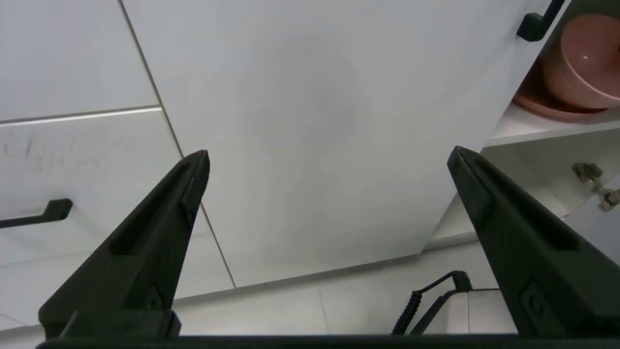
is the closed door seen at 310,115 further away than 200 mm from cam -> yes
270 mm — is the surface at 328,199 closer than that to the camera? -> no
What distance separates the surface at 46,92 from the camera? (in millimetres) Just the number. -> 261
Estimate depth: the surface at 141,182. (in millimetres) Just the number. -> 354
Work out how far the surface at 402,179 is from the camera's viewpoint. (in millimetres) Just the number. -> 452
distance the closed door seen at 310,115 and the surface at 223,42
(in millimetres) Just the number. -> 111
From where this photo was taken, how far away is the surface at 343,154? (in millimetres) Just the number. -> 384
